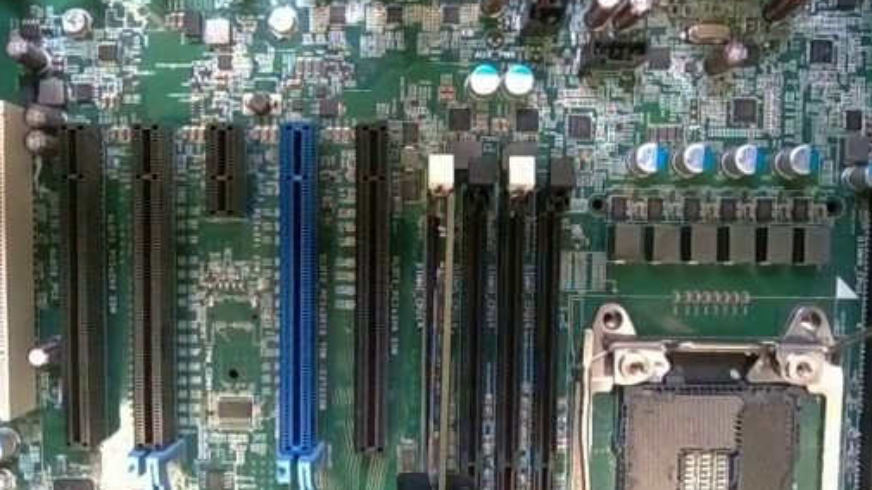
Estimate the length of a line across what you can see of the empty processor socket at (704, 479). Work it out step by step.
Physical span ≈ 4.9 cm
Edges: (620, 477), (790, 483)
Span in the image = √((790 - 620)² + (483 - 477)²) = 170 px
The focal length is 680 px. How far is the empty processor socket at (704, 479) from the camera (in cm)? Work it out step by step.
Distance from the camera = focal length × physical span / span in the image = 680 × 4.9 / 170 = 19.6 cm
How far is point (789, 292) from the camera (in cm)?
19.0
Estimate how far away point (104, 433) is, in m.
0.194
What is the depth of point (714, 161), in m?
0.189
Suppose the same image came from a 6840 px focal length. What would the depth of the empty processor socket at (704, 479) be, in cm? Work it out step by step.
Distance from the camera = focal length × physical span / span in the image = 6840 × 4.9 / 170 = 197.2 cm
